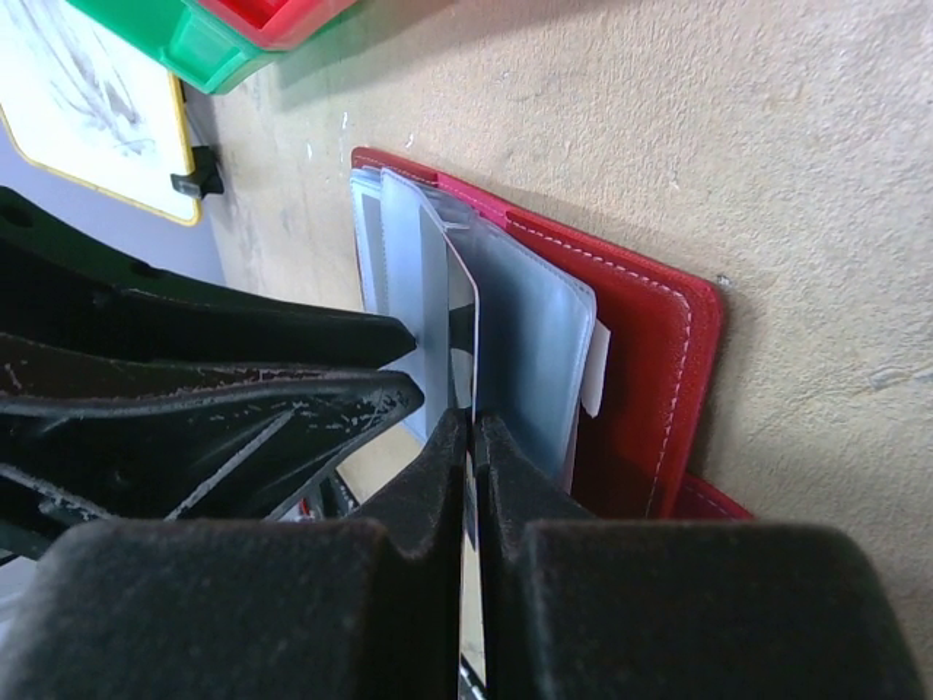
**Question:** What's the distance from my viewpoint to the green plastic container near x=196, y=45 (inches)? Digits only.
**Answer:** 8.8

